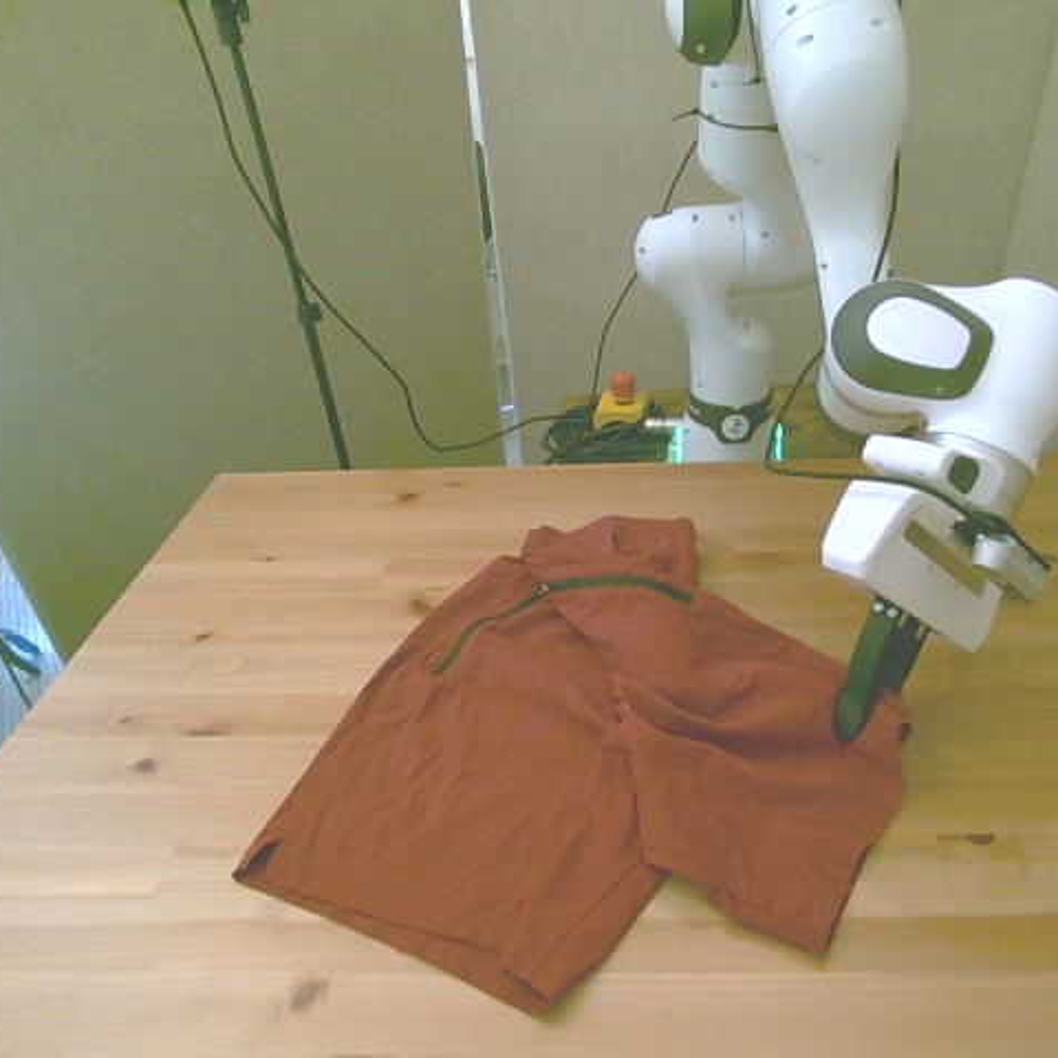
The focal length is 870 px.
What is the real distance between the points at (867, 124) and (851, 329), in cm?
17.9
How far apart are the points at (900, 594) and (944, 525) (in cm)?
5.8
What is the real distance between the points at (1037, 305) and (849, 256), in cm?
18.1
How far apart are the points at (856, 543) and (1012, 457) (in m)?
0.135
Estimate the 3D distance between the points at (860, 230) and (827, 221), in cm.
2.9
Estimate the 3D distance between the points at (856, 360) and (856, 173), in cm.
19.3
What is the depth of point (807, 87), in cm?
65.7
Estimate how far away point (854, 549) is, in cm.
55.8
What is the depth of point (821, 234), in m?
0.744
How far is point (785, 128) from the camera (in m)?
0.692
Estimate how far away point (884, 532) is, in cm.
55.4
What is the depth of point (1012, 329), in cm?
60.2
